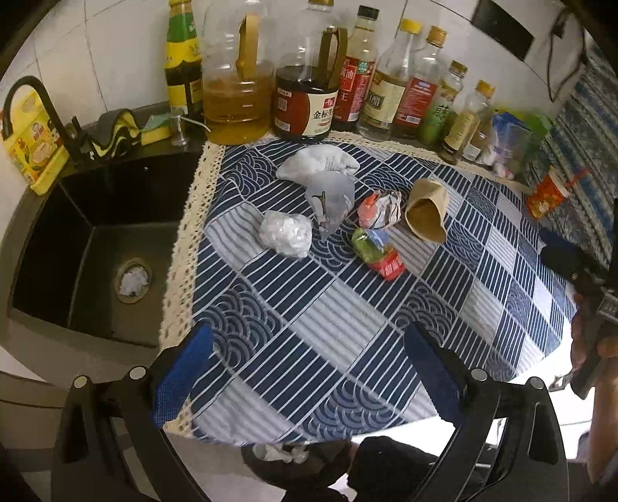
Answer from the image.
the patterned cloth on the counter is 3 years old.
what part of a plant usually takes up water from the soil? the roots
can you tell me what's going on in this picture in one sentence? an open gripper with blue pads is over a blue and white patterned cloth with some crumpled wrappers and a paper cup on it, with a dark sink to the left and a row of bottles along the back wall.
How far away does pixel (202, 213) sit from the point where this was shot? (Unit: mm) 272 mm
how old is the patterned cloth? the patterned cloth is 3 years old.
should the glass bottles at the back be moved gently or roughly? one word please gently
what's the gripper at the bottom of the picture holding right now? it isn't holding anything, its jaws are open and empty.
